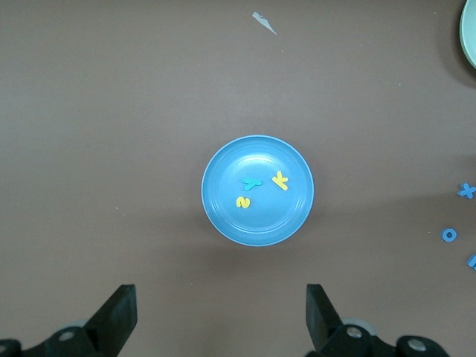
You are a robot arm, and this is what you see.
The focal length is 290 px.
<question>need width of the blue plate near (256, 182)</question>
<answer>Roughly 19.6 cm</answer>
